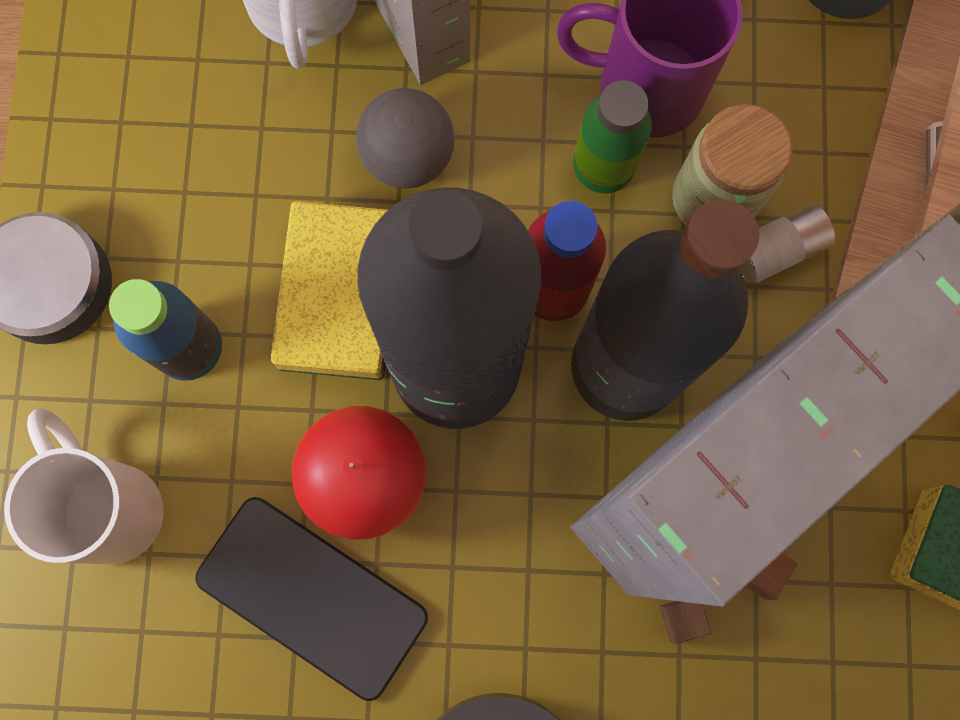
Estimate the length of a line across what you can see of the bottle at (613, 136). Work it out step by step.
Physical span ~ 4.2 cm
Endpoints: (581, 126), (644, 147)
Span in pixels = sqrt((644 - 581)**2 + (147 - 126)**2) = 66 px
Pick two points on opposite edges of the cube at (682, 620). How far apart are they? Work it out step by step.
Physical span ~ 2.6 cm
Endpoints: (665, 625), (704, 614)
Span in pixels = sqrt((704 - 665)**2 + (625 - 614)**2) = 41 px
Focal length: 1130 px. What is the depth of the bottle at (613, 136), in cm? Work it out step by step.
Depth = focal length * physical span / span in pixels = 1130 * 4.2 / 66 = 71.9 cm
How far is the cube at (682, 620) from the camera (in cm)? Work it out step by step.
Depth = focal length * physical span / span in pixels = 1130 * 2.6 / 41 = 71.7 cm
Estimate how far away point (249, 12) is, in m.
0.794
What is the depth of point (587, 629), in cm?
73.3
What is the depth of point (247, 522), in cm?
73.7
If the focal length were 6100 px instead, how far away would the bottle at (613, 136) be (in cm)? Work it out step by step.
Depth = focal length * physical span / span in pixels = 6100 * 4.2 / 66 = 388.2 cm
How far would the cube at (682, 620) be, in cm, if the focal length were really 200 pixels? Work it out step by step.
Depth = focal length * physical span / span in pixels = 200 * 2.6 / 41 = 12.7 cm
